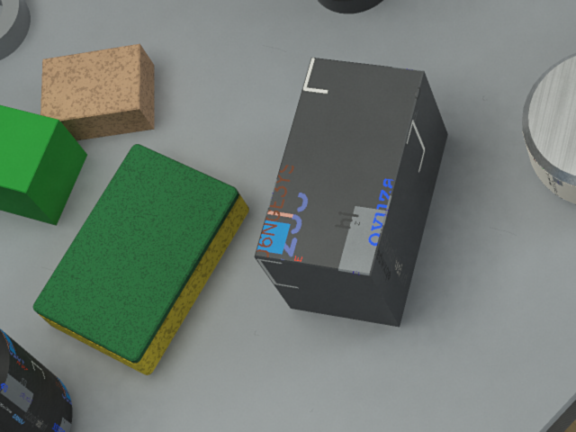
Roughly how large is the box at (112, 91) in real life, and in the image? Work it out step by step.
True span ≈ 6.7 cm
Edge pixels: (41, 102), (153, 85)
Apparent span = sqrt((153 - 41)^2 + (102 - 85)^2) = 113 px
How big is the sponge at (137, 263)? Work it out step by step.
True span ≈ 11.6 cm
Edge pixels: (88, 345), (194, 169)
Apparent span = sqrt((194 - 88)^2 + (345 - 169)^2) = 205 px
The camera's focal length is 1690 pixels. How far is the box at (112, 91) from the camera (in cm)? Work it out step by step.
Depth = focal length * true span / apparent span = 1690 * 6.7 / 113 = 100.2 cm
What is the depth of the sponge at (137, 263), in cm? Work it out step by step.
Depth = focal length * true span / apparent span = 1690 * 11.6 / 205 = 95.6 cm
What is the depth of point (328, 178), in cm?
88.8
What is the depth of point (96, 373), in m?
0.96
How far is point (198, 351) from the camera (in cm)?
95.4
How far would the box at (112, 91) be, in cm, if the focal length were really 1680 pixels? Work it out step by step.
Depth = focal length * true span / apparent span = 1680 * 6.7 / 113 = 99.6 cm
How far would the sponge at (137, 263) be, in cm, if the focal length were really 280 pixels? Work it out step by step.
Depth = focal length * true span / apparent span = 280 * 11.6 / 205 = 15.8 cm
